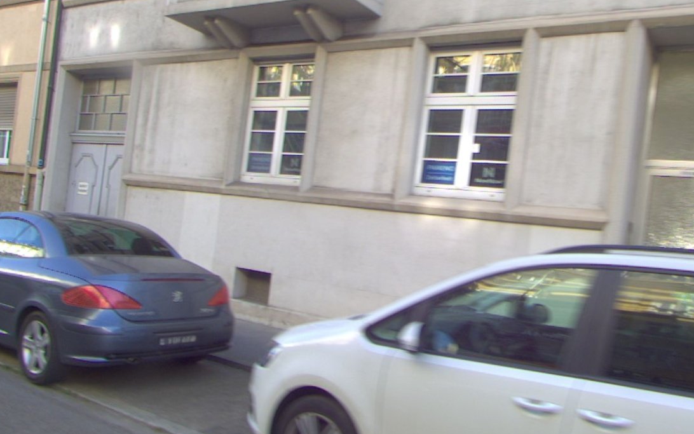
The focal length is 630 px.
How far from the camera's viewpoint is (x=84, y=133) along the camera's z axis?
13.1m

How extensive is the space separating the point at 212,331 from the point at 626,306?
422 cm

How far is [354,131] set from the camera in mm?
8806

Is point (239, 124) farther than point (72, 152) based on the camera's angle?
No

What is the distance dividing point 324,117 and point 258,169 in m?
1.55

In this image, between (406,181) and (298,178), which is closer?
(406,181)

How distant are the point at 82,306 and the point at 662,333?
14.9 feet

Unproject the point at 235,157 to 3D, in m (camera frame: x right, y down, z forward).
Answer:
(-1.71, -0.89, 10.16)

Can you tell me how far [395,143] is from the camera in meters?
8.39

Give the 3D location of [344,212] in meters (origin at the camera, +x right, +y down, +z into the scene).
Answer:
(-0.01, -0.05, 8.75)

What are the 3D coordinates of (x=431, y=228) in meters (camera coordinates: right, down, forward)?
(1.08, 0.14, 7.92)

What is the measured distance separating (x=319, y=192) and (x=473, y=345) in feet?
18.7

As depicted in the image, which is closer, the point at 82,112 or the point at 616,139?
the point at 616,139

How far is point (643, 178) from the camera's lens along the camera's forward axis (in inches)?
272

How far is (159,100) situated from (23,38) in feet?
15.9

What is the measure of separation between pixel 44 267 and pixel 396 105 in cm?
461

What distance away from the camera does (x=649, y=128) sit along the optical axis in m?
6.93

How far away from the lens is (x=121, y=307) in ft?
18.3

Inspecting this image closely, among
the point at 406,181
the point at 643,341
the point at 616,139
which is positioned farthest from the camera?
the point at 406,181

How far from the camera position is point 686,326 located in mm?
2672

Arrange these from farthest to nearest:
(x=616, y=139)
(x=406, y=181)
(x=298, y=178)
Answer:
(x=298, y=178)
(x=406, y=181)
(x=616, y=139)

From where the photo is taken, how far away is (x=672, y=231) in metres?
6.65

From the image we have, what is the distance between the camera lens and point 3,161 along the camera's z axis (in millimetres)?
14788
